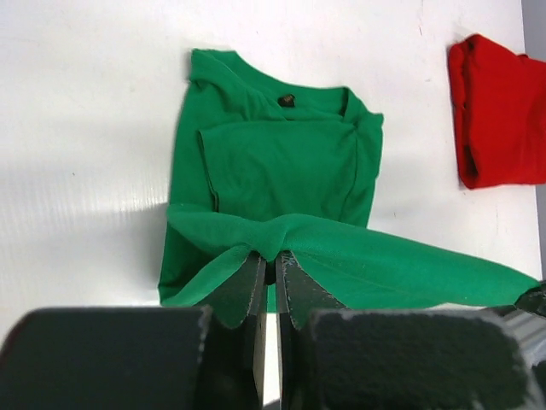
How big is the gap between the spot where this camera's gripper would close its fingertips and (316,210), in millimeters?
206

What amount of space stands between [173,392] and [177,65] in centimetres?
30.8

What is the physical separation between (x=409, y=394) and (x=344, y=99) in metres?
0.38

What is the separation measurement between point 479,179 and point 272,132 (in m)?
0.33

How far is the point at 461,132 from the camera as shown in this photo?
47.1 centimetres

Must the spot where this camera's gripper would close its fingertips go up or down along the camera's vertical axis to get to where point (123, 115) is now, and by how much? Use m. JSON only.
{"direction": "up", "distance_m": 0.095}

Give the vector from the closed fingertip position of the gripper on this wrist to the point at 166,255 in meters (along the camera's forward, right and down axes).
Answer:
(0.130, -0.086, 0.021)

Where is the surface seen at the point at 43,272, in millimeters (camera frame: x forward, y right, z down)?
(246, -169, 46)

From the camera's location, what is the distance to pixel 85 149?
260 mm

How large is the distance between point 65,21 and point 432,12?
45.4 cm

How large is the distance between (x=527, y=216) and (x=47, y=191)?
0.70 metres

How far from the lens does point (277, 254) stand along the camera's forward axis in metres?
0.12

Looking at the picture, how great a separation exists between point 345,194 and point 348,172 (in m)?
0.02

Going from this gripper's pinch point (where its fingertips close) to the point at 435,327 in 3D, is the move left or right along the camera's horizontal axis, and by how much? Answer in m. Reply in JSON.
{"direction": "right", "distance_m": 0.018}

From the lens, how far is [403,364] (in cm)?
2.9

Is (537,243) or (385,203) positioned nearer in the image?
(385,203)

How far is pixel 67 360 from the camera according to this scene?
0.03 m

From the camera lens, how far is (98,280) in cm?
26.3

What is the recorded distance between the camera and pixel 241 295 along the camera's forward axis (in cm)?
8.5

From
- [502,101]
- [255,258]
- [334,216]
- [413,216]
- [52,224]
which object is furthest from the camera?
[502,101]

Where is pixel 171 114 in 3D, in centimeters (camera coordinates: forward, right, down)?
(28.9, -8.7, -8.4)

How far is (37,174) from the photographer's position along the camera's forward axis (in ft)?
0.80

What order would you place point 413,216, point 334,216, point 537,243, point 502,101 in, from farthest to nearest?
point 537,243 > point 502,101 > point 413,216 > point 334,216

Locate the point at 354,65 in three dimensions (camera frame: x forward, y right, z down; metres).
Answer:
(0.384, 0.098, -0.169)

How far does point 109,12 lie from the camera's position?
0.27 m

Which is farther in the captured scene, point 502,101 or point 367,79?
point 502,101

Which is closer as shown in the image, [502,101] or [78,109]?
[78,109]
